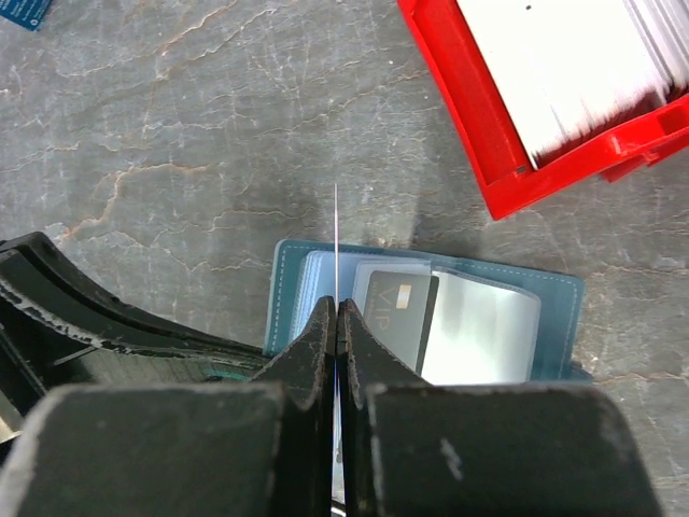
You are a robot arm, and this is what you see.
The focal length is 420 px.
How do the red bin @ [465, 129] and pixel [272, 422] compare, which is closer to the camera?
Pixel [272, 422]

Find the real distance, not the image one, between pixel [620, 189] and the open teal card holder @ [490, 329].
8.9 centimetres

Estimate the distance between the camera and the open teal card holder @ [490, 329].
19.8 centimetres

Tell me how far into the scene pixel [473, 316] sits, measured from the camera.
20.2 centimetres

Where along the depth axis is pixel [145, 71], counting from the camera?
29.5 centimetres

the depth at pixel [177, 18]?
28.5 centimetres

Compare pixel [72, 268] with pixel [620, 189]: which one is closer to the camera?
Pixel [72, 268]

